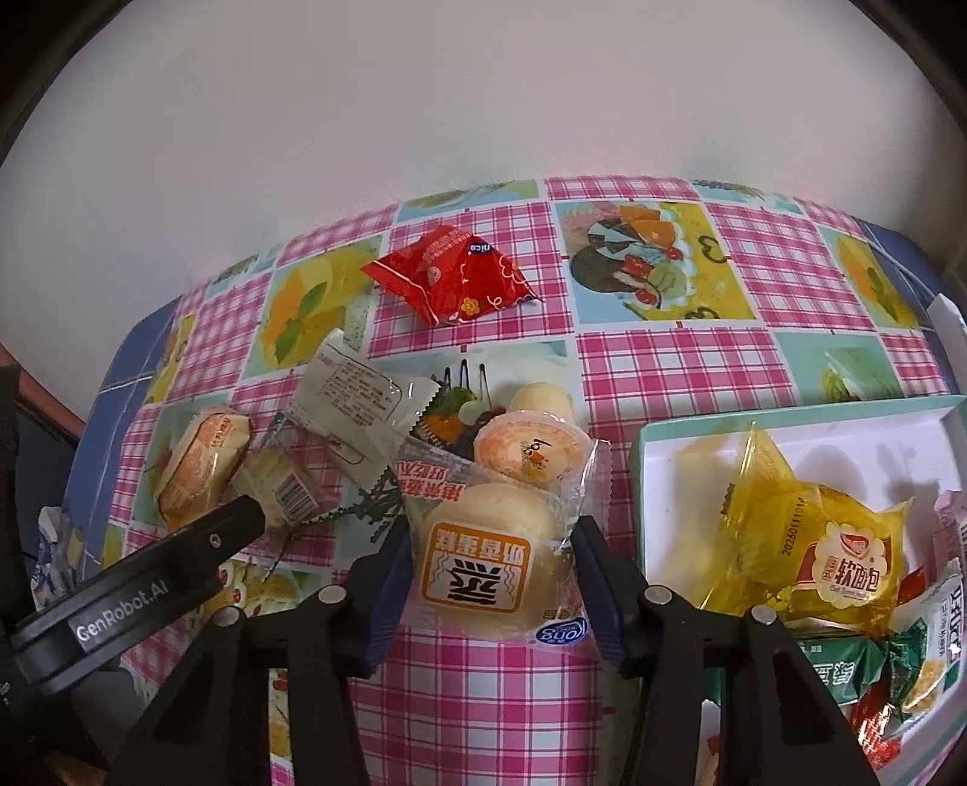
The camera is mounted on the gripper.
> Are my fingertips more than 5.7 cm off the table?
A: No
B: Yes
A
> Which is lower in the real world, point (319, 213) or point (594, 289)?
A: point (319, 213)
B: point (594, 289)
B
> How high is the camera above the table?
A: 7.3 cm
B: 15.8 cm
B
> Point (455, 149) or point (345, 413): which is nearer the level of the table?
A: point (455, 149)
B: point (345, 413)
B
